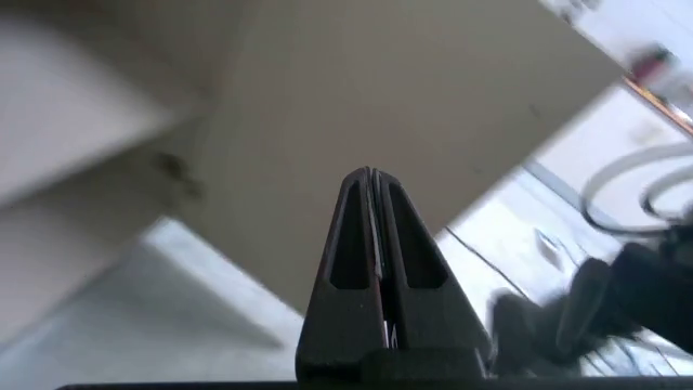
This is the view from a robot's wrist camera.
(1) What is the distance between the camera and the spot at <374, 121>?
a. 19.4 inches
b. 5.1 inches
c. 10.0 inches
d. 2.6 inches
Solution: a
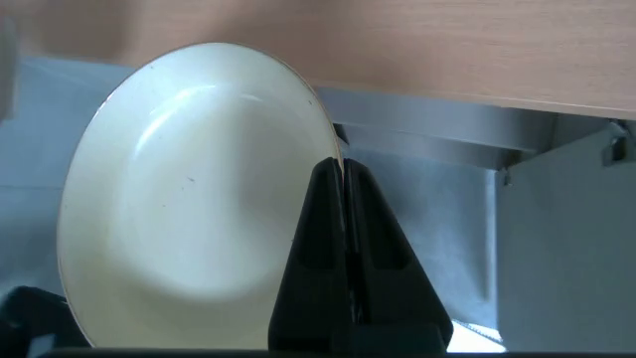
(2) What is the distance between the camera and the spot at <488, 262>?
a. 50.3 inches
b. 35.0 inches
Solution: b
